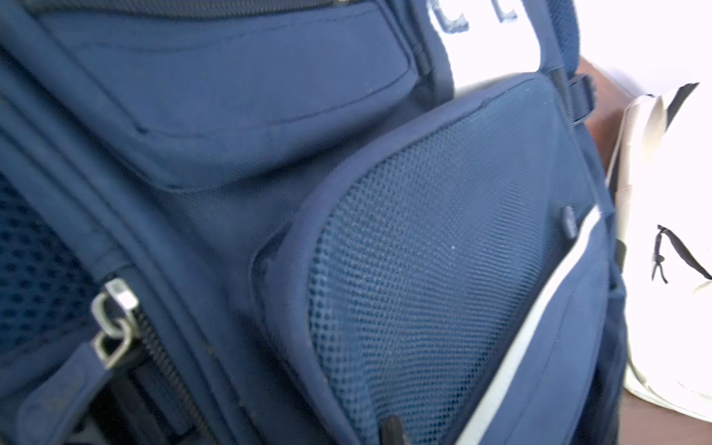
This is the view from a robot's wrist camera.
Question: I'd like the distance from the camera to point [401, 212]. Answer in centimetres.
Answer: 9.8 cm.

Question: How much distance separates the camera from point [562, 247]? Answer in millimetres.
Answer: 165 mm.

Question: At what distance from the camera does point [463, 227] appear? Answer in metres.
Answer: 0.117 m.

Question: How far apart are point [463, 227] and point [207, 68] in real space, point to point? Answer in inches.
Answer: 4.0 in.

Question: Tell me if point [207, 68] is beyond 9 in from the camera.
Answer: No.

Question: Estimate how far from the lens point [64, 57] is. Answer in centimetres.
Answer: 7.3 cm.

